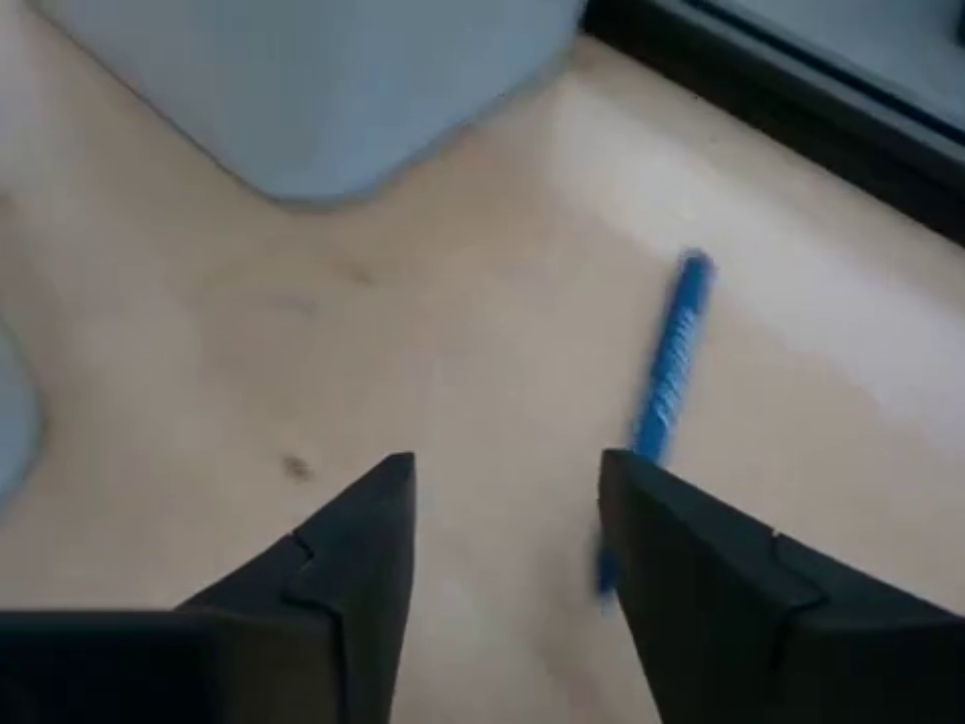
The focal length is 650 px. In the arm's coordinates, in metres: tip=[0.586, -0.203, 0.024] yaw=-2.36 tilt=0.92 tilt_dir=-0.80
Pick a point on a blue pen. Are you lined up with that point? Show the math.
Blue pen: at (666, 363)
Spot straight below the gripper: (493, 532)
Gap right in the image ≈ 0.043 m
Gap up in the image ≈ 0.040 m
Image right, in the arm's axes = (cos(yaw), sin(yaw)) = (cos(-2.36), sin(-2.36)) = (-0.710, -0.704)
Image up, in the arm's axes = (-sin(yaw), cos(yaw)) = (0.704, -0.710)
Move = gap right · image right + gap up · image up = 0.043 · (-0.710, -0.704) + 0.040 · (0.704, -0.710) = (-0.002, -0.059) m
New position = tip + move = (0.586, -0.203) + (-0.002, -0.059) = (0.584, -0.262) m
Length of the move = √((-0.002)² + (-0.059)²) = 0.059 m
Lined up (within 0.02 m)? 0.059 ≥ 0.02, so no
